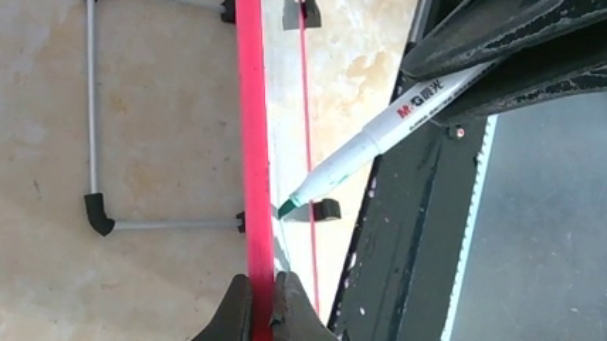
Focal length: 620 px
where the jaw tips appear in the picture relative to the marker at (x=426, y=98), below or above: below
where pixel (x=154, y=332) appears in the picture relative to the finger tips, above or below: below
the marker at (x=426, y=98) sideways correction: 4.5 centimetres to the right
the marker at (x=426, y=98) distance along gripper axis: 5.5 centimetres
